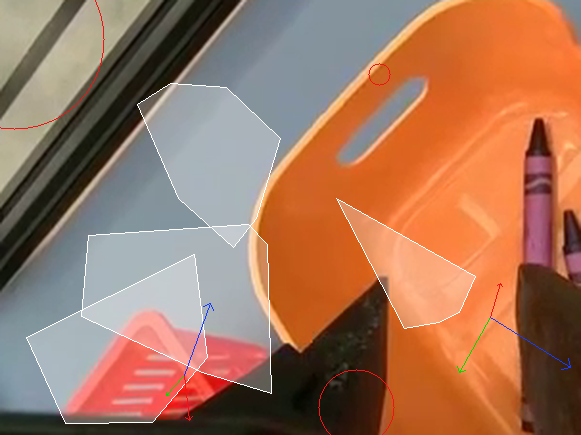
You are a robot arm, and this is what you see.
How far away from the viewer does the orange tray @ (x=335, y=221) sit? 19.1 centimeters
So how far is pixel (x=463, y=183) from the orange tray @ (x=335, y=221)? 4.5 centimeters
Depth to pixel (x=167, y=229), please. 27.4 centimeters
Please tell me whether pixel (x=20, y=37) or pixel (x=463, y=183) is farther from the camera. pixel (x=20, y=37)
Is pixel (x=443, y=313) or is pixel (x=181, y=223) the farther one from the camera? pixel (x=181, y=223)
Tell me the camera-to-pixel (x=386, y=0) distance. 22.4 centimeters
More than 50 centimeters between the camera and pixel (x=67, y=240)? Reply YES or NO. NO
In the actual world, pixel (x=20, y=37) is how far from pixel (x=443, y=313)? 186.3 centimeters
